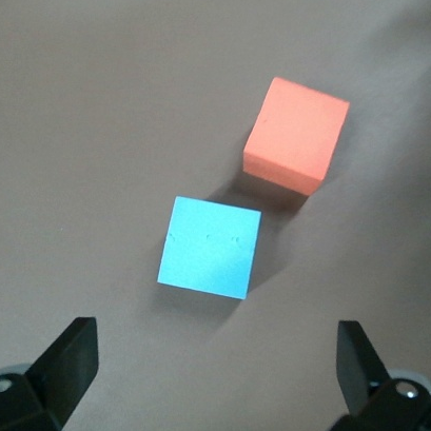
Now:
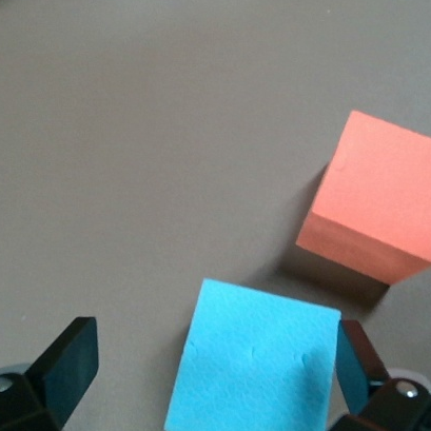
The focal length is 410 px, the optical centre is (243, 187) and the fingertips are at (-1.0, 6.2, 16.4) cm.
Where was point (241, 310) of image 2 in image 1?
[199, 214]
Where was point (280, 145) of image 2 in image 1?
[232, 97]
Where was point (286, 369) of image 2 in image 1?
[226, 246]
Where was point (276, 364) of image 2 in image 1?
[221, 244]
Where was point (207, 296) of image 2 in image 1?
[178, 207]
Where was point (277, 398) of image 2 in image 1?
[221, 263]
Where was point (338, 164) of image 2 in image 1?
[263, 118]
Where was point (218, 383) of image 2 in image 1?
[187, 256]
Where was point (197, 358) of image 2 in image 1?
[174, 243]
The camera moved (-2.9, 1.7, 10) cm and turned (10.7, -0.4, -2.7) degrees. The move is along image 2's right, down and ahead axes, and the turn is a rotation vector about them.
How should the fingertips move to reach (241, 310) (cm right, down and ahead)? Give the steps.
In image 1: (199, 214)
Lens distortion: small
Corrected for the turn = (199, 214) rotated by (-10.7, 0.4, 2.7) degrees = (198, 291)
Disparity in x = 198 - 241 = -43 px
Pixels from centre = 198 - 243 = -45 px
Depth = (focal length · move right - pixels from centre · move ahead) / disparity = (410 · (-2.9) - (-45) · 10) / (-43) = (-1189 - (-450)) / (-43) = -739 / (-43) = 17.2 cm
Right of the camera = (x - centre x) · depth / focal length = (241 - 243) · 17.2 / 410 = -0.1 cm
Down from the camera = (y - centre y) · depth / focal length = (310 - 187) · 17.2 / 410 = 5.2 cm
From the fingertips = (right, down, depth) - fingertips = (-0.1, 5.2, 17.2) - (-1.0, 6.2, 16.4) = (0.9, -1.0, 0.8) cm
Between the fingers? maybe
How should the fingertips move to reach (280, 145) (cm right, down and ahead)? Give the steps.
In image 1: (232, 97)
Lens distortion: small
Corrected for the turn = (232, 97) rotated by (-10.7, 0.4, 2.7) degrees = (237, 175)
Disparity in x = 237 - 280 = -43 px
Pixels from centre = 237 - 243 = -6 px
Depth = (focal length · move right - pixels from centre · move ahead) / disparity = (410 · (-2.9) - (-6) · 10) / (-43) = (-1189 - (-60)) / (-43) = -1129 / (-43) = 26.3 cm
Right of the camera = (x - centre x) · depth / focal length = (280 - 243) · 26.3 / 410 = 2.4 cm
Down from the camera = (y - centre y) · depth / focal length = (145 - 187) · 26.3 / 410 = -2.7 cm
From the fingertips = (right, down, depth) - fingertips = (2.4, -2.7, 26.3) - (-1.0, 6.2, 16.4) = (3.4, -8.9, 9.9) cm
Between the fingers? no
